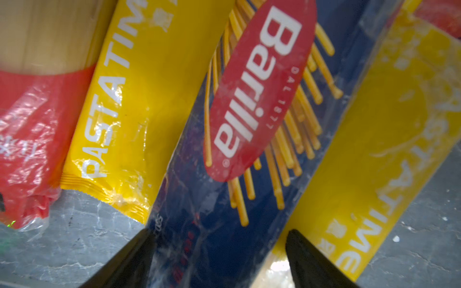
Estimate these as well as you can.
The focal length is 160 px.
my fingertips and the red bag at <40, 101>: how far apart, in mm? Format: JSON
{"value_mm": 126}
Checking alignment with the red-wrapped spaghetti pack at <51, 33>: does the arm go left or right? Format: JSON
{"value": "left"}
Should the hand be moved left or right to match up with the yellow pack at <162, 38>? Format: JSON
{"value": "left"}
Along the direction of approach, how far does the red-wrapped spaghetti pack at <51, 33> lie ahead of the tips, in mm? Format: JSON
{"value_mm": 43}
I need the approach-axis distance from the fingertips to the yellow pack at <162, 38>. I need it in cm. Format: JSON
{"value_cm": 4.1}
